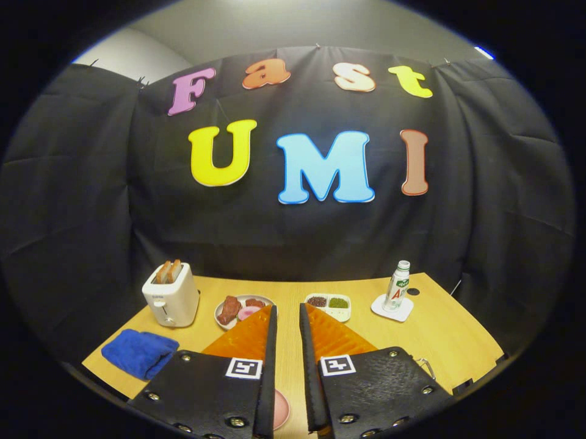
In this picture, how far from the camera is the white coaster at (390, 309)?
47.5 cm
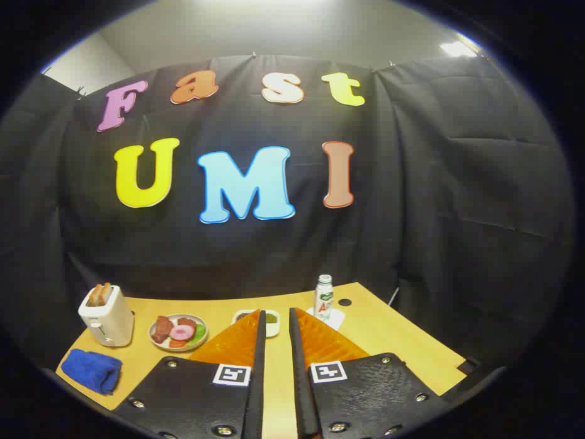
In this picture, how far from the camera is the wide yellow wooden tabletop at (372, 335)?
47.0 cm
